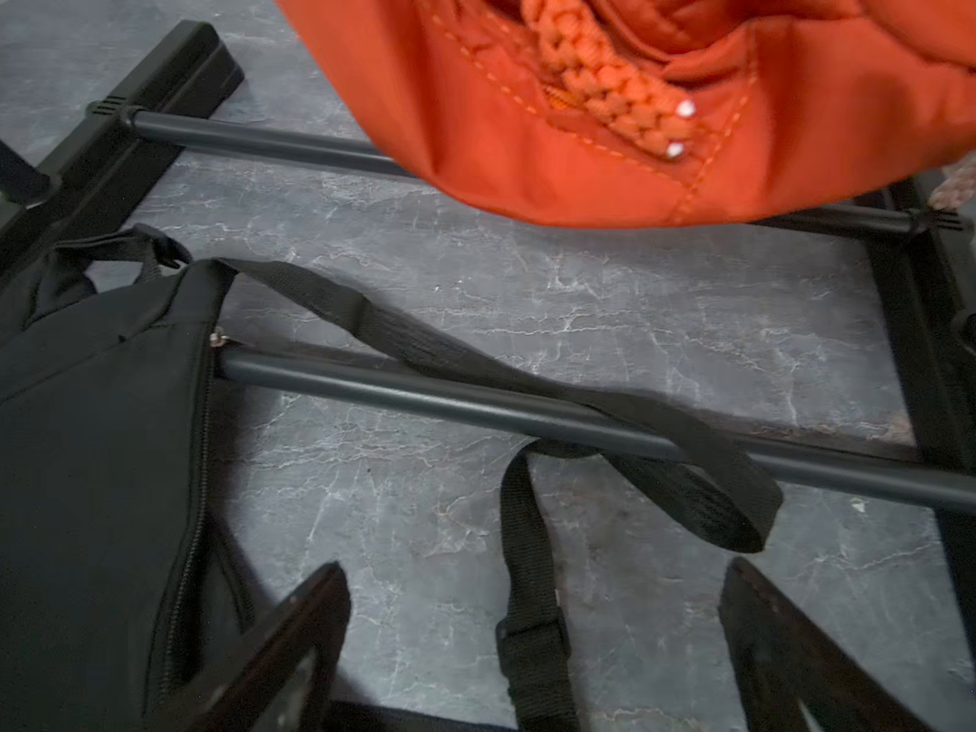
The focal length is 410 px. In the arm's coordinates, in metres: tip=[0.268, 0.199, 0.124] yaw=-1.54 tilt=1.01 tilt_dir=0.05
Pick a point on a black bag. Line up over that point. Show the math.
Black bag: pixel (88, 588)
Where the gripper would land: (534, 604)
Gap right in the picture ≈ -0.182 m
Gap up in the picture ≈ 0.003 m
Picture right, in the arm's axes = (cos(yaw), sin(yaw)) = (cos(-1.54), sin(-1.54)) = (0.031, -1.000)
Picture up, in the arm's axes = (-sin(yaw), cos(yaw)) = (1.000, 0.031)
Move = gap right * picture right + gap up * picture up = -0.182 * (0.031, -1.000) + 0.003 * (1.000, 0.031) = (-0.003, 0.182) m
Target = tip + move = (0.268, 0.199) + (-0.003, 0.182) = (0.265, 0.381) m
Distance to move = sqrt((-0.003)^2 + 0.182^2) = 0.182 m
Already lined up (within 0.02 m)? 0.182 >= 0.02, so no
